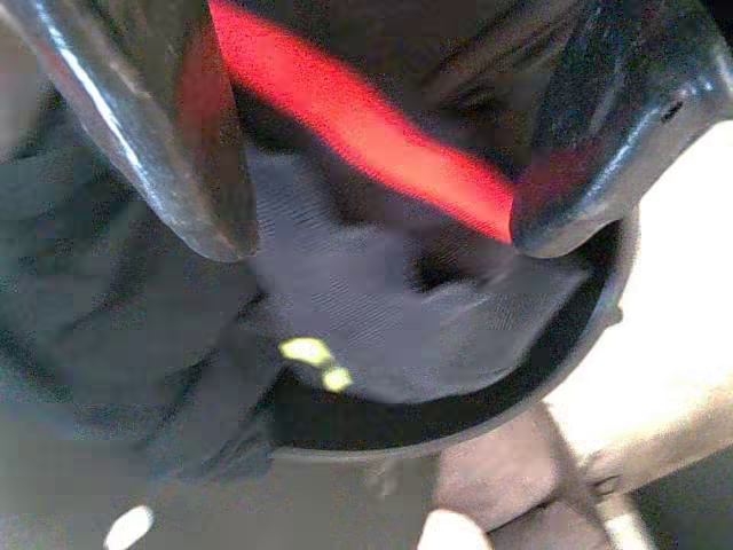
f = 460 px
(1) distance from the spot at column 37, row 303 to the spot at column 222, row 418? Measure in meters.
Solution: 0.115
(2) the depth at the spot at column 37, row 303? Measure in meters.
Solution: 0.215
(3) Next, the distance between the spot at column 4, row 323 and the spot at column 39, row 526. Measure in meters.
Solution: 0.150
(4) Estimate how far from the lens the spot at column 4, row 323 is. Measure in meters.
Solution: 0.215
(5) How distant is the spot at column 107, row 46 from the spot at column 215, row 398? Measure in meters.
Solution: 0.243
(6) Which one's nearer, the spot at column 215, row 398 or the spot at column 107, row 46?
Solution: spot at column 107, row 46
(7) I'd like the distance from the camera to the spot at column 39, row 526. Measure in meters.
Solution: 0.279
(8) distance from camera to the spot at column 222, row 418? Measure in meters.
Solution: 0.269
